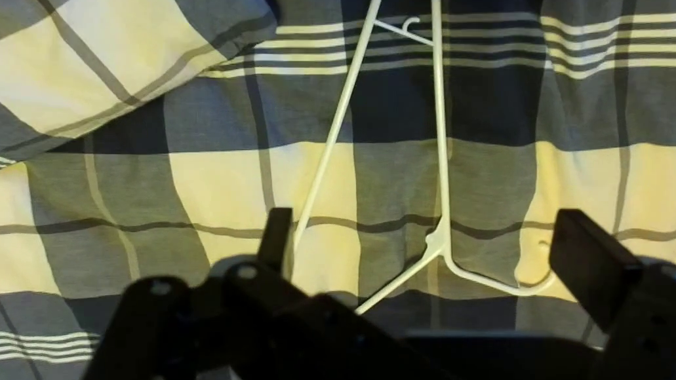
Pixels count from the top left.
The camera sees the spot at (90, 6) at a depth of 31.9 cm.
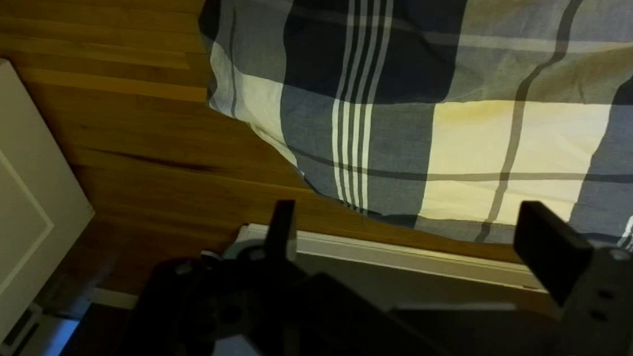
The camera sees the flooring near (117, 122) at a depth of 163.6 cm.
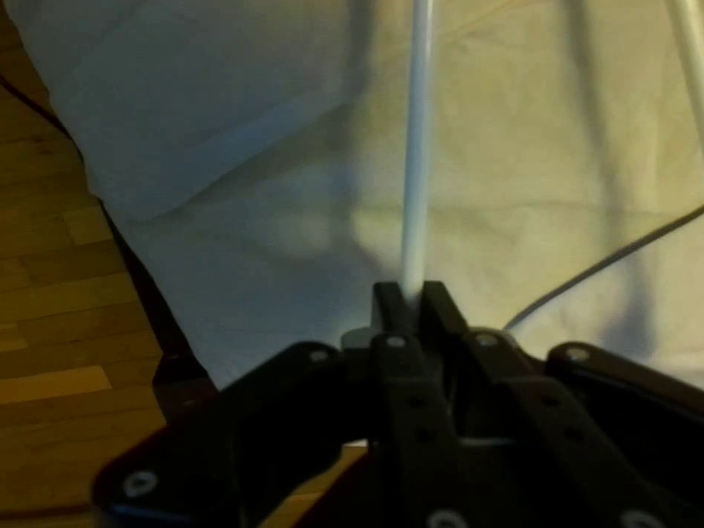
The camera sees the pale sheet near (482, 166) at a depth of 21.2 cm.
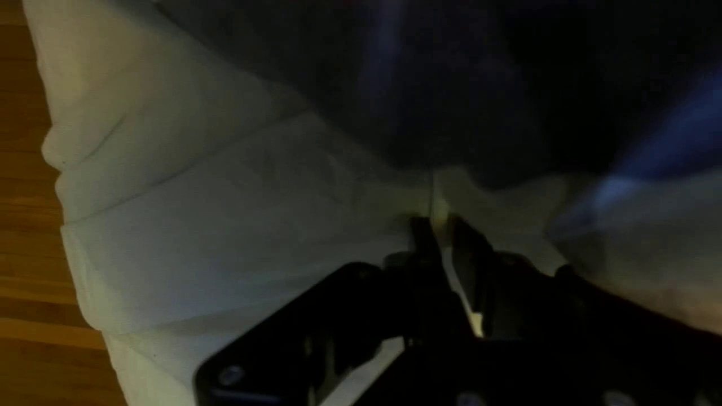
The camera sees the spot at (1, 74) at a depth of 85.8 cm.
